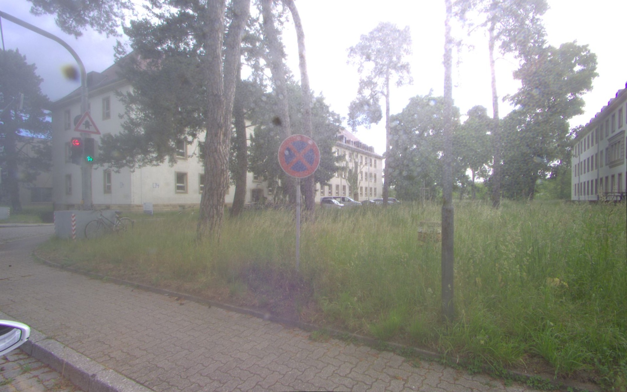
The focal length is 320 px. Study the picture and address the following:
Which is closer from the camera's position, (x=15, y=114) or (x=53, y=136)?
(x=15, y=114)

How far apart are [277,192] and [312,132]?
32.2 m

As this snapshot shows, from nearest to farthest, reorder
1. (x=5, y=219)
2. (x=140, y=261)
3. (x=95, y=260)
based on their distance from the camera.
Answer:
1. (x=140, y=261)
2. (x=95, y=260)
3. (x=5, y=219)

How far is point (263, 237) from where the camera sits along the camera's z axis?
5.15m

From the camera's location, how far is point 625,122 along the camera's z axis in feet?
113

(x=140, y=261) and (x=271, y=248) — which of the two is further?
(x=140, y=261)

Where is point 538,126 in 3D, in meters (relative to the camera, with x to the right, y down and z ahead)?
(28.36, -9.13, 40.43)

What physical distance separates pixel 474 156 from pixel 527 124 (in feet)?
24.6

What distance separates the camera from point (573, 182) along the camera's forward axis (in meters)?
63.3

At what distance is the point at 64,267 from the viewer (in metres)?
6.74

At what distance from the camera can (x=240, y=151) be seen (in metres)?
15.8

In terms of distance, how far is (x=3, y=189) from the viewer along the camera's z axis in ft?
102

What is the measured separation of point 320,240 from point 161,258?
9.94 feet

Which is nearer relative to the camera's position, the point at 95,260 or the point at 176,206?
the point at 95,260

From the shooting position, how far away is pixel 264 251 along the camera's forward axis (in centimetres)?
494

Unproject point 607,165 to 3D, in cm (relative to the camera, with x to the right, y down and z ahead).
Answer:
(3729, -445, 4073)

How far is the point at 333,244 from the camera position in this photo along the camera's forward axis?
214 inches

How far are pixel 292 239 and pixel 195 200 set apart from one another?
1251 inches

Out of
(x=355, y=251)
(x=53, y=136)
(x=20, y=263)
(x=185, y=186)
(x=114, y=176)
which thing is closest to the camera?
(x=355, y=251)

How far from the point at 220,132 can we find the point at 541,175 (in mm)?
49449

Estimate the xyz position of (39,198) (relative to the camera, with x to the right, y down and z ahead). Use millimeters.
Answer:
(-48110, -634, 56117)

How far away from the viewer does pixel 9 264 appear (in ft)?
23.8

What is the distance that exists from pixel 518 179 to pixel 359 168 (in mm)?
35298
